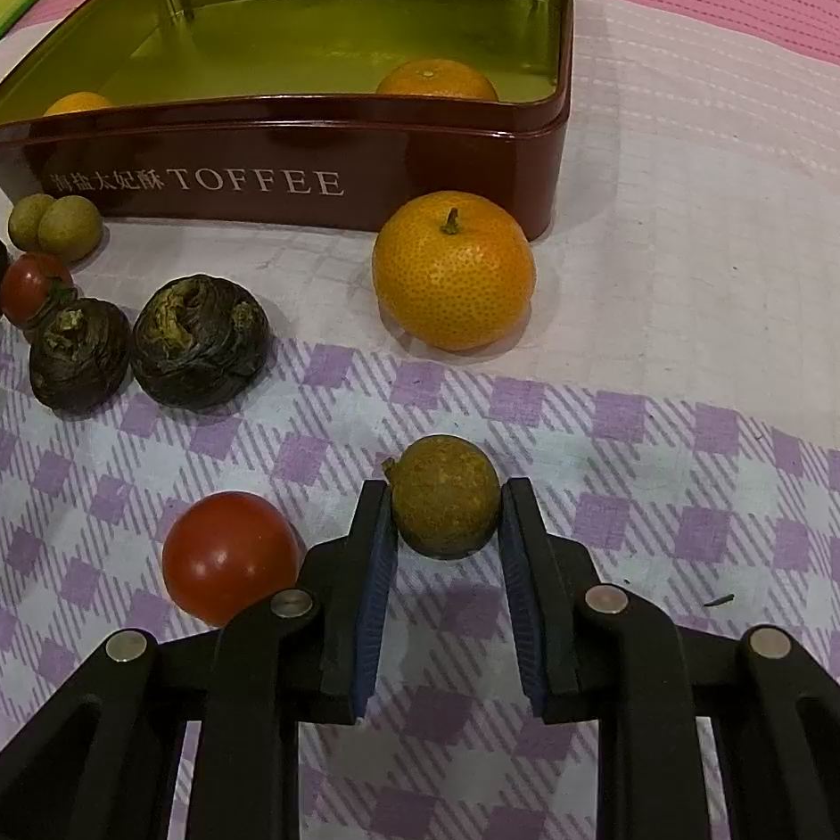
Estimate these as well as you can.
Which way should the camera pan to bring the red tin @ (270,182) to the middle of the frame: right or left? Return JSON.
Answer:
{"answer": "left"}
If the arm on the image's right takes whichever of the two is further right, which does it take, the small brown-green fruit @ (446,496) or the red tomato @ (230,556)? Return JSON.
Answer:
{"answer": "the small brown-green fruit"}
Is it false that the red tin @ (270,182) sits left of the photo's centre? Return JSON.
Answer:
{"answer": "no"}
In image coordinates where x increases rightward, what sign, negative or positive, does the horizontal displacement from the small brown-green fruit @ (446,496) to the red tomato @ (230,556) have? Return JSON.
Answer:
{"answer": "negative"}
